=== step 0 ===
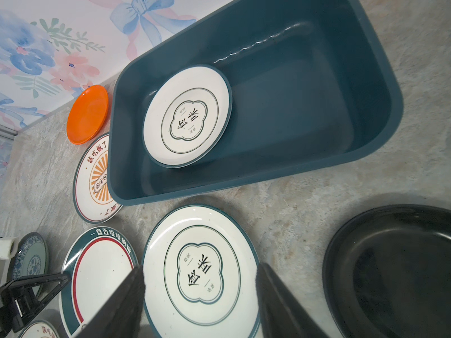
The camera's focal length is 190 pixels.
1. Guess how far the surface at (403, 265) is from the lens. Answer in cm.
20.5
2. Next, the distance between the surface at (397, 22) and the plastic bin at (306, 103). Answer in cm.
13.9
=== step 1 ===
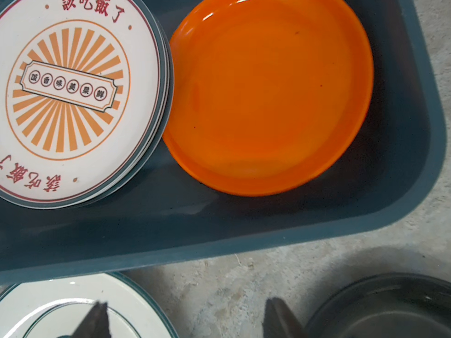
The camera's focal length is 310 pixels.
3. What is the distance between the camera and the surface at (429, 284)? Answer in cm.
22.2
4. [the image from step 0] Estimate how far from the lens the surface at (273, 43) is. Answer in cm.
31.9
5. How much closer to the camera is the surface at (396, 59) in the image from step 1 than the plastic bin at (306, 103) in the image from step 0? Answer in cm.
8.6
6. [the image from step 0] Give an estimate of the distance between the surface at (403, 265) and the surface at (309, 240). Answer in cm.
7.8
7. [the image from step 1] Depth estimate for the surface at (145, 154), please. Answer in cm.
22.3
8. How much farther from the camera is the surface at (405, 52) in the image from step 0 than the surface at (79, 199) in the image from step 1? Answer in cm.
5.0
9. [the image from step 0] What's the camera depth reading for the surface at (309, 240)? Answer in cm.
24.2
